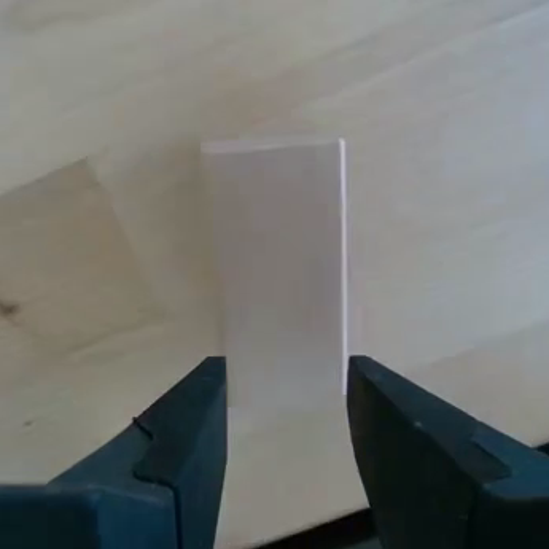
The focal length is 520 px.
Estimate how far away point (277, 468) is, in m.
0.18
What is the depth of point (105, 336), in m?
0.15
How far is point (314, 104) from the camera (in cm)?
13.3
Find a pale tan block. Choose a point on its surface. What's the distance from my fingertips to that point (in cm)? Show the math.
Where the fingertips would meet: pixel (278, 382), depth ≈ 11.0 cm
Pale tan block: pixel (277, 261), depth ≈ 14.7 cm
Forward = object depth - fingertip depth = 14.7 - 11.0 = 3.7 cm
Right of the fingertips ≈ 0.3 cm
Down from the fingertips ≈ -2.8 cm
Straight-line distance = √(forward² + right² + down²) = √(3.7² + 0.3² + (-2.8)²) = 4.6 cm
